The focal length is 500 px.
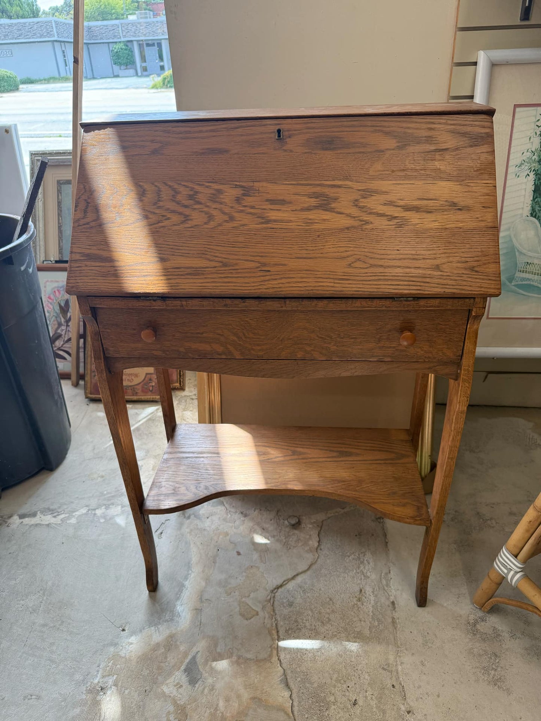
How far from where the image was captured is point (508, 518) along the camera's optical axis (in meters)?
1.98

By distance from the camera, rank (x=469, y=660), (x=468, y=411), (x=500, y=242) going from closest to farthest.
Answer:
(x=469, y=660)
(x=500, y=242)
(x=468, y=411)

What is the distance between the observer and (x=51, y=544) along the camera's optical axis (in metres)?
1.92

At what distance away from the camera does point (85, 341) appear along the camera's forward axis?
2762mm

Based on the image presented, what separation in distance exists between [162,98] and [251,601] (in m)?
2.59

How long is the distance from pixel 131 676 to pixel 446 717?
91cm

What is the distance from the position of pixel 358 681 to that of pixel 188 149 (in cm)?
157

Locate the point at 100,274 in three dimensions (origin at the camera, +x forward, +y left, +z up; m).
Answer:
(1.22, 0.42, 0.21)

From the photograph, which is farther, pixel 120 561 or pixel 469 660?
pixel 120 561

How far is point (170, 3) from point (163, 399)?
4.56ft

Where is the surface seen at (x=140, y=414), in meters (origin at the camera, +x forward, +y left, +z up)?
(2.63, 0.69, -0.29)

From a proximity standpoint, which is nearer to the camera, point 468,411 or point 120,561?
point 120,561

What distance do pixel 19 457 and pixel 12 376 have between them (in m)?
0.39

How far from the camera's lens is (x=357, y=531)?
1.94m

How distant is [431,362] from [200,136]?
84 cm

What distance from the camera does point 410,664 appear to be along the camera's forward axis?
4.91 ft

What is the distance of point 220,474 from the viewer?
174 cm

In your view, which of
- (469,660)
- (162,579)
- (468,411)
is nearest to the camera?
(469,660)

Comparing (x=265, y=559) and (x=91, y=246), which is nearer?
(x=91, y=246)

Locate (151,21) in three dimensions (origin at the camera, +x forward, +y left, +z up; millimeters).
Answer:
(2609, 626, 1784)

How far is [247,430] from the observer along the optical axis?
196 centimetres

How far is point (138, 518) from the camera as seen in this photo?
1.60 meters

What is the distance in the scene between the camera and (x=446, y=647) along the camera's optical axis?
1544 mm
